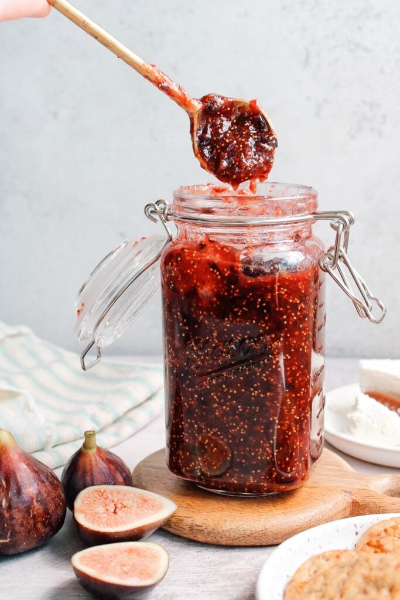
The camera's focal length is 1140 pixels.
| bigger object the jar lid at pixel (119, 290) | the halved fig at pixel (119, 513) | The jar lid. |
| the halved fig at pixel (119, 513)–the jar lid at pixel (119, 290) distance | 5 inches. |
